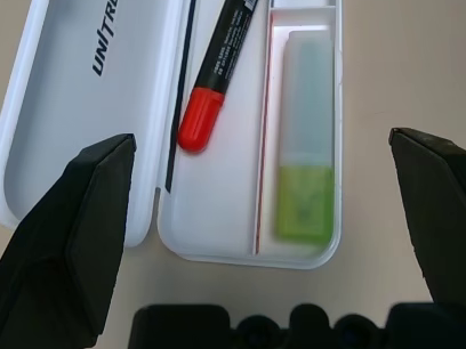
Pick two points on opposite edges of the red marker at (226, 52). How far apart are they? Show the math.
True size ≈ 1.7 cm
Edges: (208, 46), (237, 56)
Size in pixels = √((237 - 208)² + (56 - 46)²) = 31 px
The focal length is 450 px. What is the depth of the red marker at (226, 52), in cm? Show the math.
Distance = focal length · true size / size in pixels = 450 · 1.7 / 31 = 24.7 cm
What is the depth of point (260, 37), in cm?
25.7
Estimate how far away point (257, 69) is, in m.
0.250
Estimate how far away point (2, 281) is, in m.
0.074
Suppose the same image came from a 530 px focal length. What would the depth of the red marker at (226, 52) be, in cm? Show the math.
Distance = focal length · true size / size in pixels = 530 · 1.7 / 31 = 29.1 cm
